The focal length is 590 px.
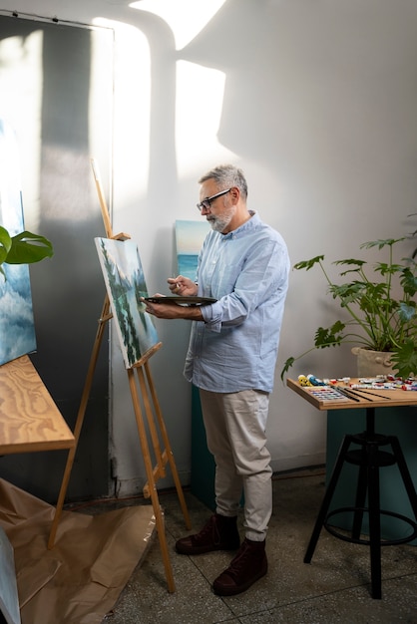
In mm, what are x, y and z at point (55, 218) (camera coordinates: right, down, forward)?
(-723, -440, 2766)

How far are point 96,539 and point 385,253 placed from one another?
2.37 m

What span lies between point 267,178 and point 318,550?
1.93 meters

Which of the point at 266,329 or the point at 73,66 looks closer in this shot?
the point at 266,329

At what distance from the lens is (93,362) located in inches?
96.9

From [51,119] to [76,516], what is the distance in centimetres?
182

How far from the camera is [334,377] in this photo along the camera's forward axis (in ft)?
11.6

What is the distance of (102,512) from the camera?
9.17ft

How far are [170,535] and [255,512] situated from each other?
561 millimetres

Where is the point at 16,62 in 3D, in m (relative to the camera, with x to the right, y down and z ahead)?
(-0.85, -1.11, 2.61)

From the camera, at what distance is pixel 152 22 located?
2875 millimetres

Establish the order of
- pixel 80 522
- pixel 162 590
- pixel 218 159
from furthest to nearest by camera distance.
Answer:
pixel 218 159 → pixel 80 522 → pixel 162 590

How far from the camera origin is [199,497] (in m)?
3.03

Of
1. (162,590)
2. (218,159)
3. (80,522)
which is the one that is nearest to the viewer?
(162,590)

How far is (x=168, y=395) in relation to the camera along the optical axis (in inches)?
122

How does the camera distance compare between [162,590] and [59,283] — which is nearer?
[162,590]

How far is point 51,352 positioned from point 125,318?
30.2 inches

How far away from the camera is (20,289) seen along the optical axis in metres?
2.33

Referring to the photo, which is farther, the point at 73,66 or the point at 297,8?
the point at 297,8

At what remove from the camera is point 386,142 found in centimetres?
357

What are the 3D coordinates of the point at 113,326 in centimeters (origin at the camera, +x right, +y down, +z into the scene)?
(-47, 7, 291)

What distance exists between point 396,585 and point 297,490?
967 millimetres

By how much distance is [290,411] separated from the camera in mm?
3469
